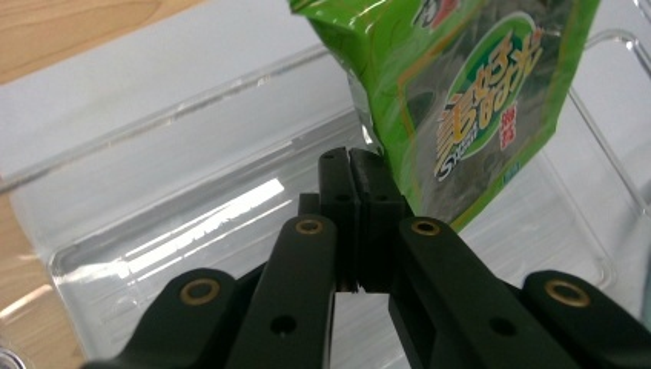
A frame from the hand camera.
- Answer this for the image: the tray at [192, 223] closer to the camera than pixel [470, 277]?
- Nope
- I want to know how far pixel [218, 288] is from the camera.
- 6.2 centimetres
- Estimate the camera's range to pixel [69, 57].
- 17.4 centimetres
